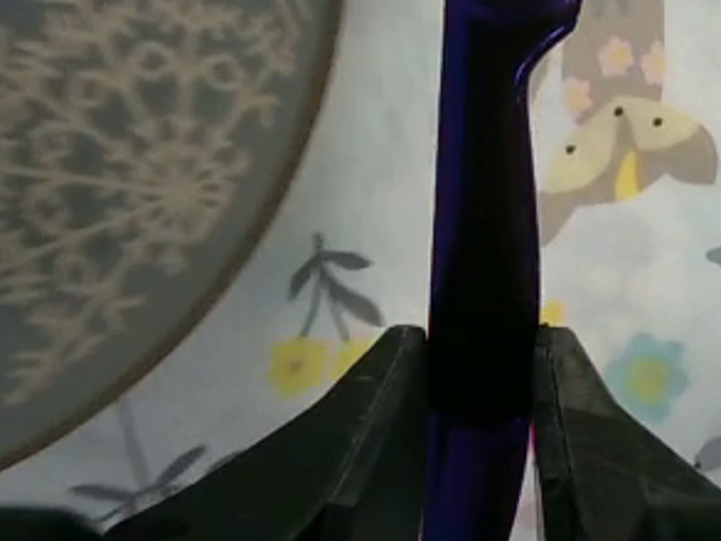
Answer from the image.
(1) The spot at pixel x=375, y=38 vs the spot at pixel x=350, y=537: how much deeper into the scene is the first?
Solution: About 12.0 centimeters
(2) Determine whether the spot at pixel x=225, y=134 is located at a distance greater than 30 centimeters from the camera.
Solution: No
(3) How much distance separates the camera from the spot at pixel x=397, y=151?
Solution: About 20.5 centimeters
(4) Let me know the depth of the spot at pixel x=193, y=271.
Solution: About 18.8 centimeters
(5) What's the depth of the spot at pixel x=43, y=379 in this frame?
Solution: About 19.1 centimeters
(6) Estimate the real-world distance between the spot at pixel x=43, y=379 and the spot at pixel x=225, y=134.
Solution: About 5.7 centimeters
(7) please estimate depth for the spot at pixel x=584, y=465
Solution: About 8.7 centimeters
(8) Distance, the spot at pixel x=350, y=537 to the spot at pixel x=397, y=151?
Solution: About 13.8 centimeters
